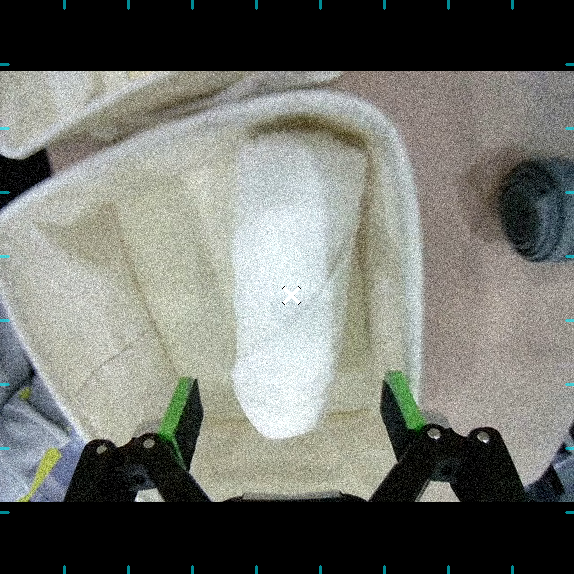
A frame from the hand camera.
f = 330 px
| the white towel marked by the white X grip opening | 7.3 cm. |
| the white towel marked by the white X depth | 18.8 cm. |
